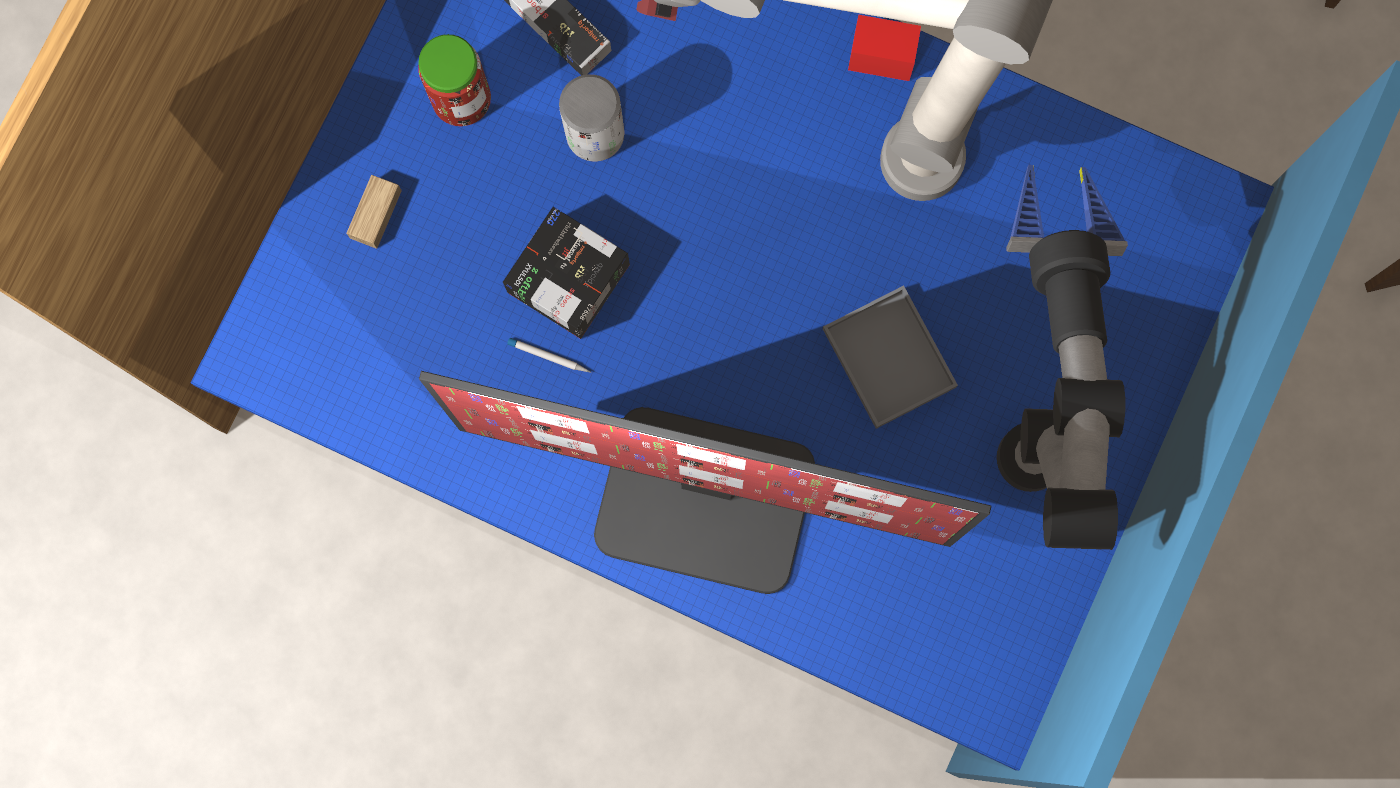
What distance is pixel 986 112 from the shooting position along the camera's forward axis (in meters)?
2.46

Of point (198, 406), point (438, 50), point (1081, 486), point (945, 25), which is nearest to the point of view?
point (945, 25)

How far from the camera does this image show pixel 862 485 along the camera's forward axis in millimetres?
1929

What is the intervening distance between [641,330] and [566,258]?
0.399ft

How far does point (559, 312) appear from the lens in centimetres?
236.2

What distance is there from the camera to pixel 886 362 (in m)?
2.41

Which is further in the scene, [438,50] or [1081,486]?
[438,50]

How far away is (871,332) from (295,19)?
0.80m

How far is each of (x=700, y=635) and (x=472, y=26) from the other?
1.00 metres

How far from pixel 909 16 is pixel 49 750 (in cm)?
177.7

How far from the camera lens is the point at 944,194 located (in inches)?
95.96

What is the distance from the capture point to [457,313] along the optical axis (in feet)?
7.95

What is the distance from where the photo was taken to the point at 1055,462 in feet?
6.97

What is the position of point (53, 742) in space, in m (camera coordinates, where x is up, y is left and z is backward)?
(-0.490, 0.909, -3.049)

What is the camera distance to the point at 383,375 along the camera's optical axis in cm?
241.2

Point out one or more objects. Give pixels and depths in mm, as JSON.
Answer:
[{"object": "block", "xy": [884, 47], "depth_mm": 2403}, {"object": "monitor", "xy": [708, 476], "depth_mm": 2129}]

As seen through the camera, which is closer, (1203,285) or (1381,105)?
(1381,105)

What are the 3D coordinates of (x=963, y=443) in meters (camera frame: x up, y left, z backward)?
(-0.055, -0.291, -2.397)
